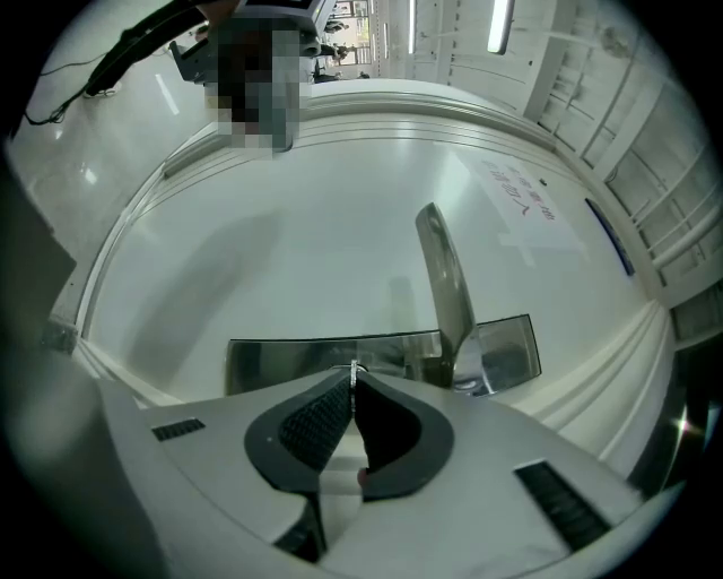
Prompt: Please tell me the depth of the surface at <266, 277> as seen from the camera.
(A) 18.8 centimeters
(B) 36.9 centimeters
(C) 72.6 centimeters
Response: (A)

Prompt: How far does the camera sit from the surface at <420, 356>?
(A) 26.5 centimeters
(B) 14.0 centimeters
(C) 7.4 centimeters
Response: (B)

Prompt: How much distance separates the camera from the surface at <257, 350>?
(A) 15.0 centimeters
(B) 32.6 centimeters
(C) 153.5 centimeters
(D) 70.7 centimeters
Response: (A)

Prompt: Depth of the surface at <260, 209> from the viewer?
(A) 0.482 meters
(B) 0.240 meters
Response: (B)

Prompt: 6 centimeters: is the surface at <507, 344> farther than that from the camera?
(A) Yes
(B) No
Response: (A)

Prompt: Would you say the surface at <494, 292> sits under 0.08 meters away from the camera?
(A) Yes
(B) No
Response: (B)

